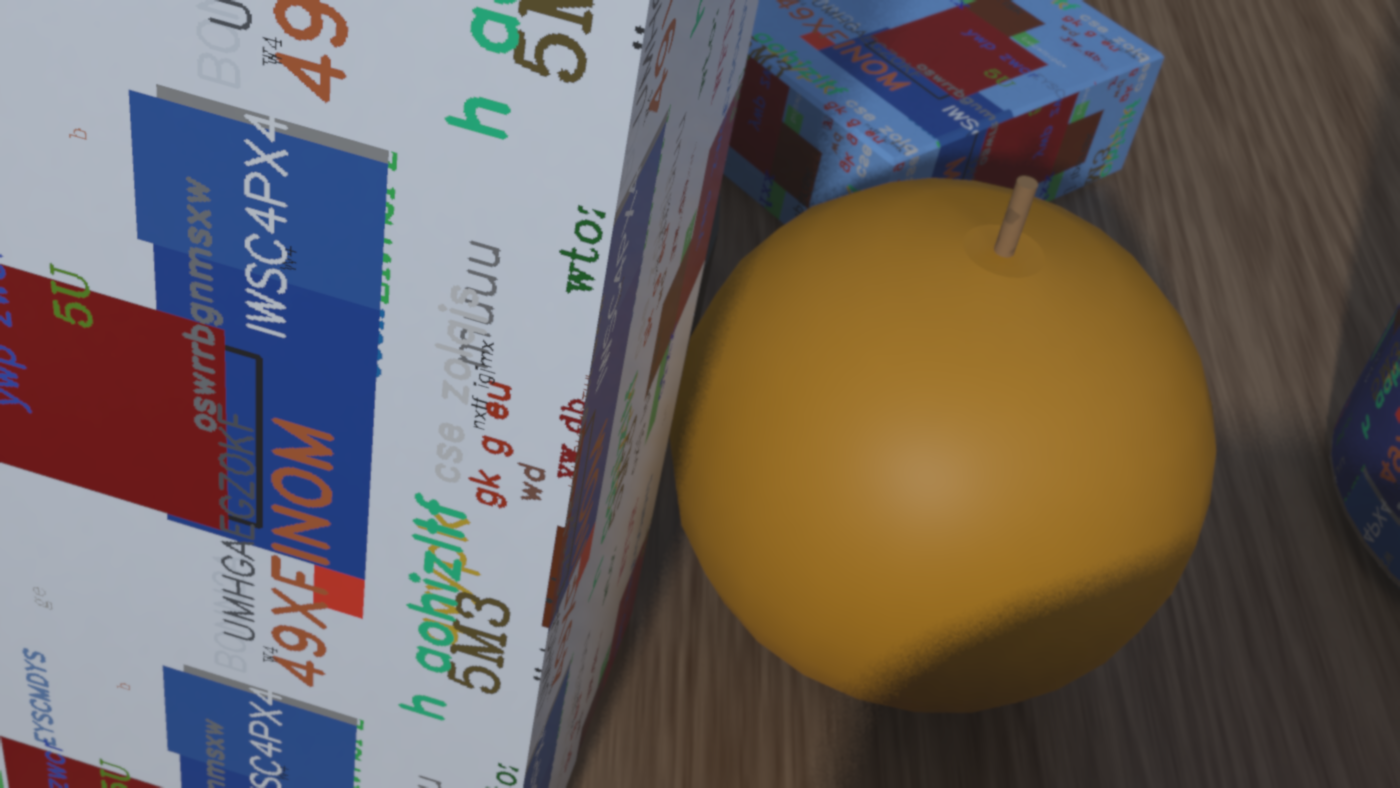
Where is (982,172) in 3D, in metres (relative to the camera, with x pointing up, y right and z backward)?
(0.038, 0.049, -0.319)

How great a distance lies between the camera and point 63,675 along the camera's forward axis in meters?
0.19

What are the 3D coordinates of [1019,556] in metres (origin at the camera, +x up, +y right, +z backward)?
(-0.019, 0.036, -0.209)

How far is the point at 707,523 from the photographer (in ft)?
0.74

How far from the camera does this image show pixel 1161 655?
265 millimetres

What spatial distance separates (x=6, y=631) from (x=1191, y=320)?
0.694ft

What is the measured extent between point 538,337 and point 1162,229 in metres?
0.22

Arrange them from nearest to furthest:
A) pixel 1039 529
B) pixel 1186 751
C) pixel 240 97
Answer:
pixel 240 97 < pixel 1039 529 < pixel 1186 751

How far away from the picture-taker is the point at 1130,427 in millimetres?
213

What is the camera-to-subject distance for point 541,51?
0.421 feet

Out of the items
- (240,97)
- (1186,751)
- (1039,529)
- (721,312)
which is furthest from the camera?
(1186,751)

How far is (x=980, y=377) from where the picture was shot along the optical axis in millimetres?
209

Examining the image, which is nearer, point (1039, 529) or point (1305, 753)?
point (1039, 529)

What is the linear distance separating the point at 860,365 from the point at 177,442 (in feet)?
0.27

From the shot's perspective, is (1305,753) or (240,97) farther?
(1305,753)

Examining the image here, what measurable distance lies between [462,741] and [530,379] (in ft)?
0.16

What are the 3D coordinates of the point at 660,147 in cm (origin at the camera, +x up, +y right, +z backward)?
(2.0, -0.3, -14.9)

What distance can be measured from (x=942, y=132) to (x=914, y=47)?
1.02 inches

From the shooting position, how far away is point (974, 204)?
22.8cm

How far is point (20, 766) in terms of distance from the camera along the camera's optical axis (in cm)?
20.5

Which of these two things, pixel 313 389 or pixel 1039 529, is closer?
pixel 313 389

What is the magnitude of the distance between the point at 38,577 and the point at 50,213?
0.156 ft

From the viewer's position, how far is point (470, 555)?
0.538 ft
